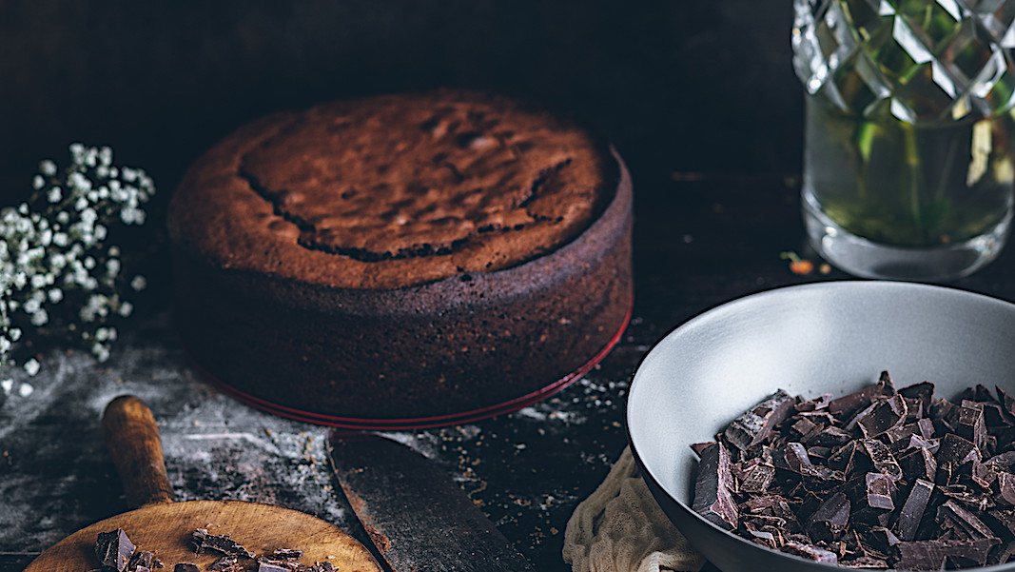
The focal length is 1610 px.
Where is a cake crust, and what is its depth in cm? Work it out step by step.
Pixel: (397, 298)
Edges: (178, 298), (633, 286)
Apparent span = sqrt((633 - 178)^2 + (298 - 286)^2) = 455 px
True span: about 21.3 cm
Distance = focal length * true span / apparent span = 1610 * 21.3 / 455 = 75.4 cm
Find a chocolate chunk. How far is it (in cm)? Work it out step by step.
Pixel: (715, 487)
Edges: (712, 445), (721, 526)
Apparent span = sqrt((721 - 712)^2 + (526 - 445)^2) = 81 px
True span: about 3.3 cm
Distance = focal length * true span / apparent span = 1610 * 3.3 / 81 = 65.6 cm
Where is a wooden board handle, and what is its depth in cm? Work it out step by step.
Pixel: (136, 451)
Edges: (120, 396), (153, 502)
Apparent span = sqrt((153 - 120)^2 + (502 - 396)^2) = 111 px
True span: about 5.0 cm
Distance = focal length * true span / apparent span = 1610 * 5.0 / 111 = 72.5 cm
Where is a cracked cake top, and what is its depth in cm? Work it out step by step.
Pixel: (391, 189)
Edges: (171, 207), (614, 170)
Apparent span = sqrt((614 - 171)^2 + (207 - 170)^2) = 445 px
True span: about 21.9 cm
Distance = focal length * true span / apparent span = 1610 * 21.9 / 445 = 79.2 cm
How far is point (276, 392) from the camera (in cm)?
77.0
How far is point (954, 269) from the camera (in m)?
0.829
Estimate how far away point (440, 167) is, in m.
0.817
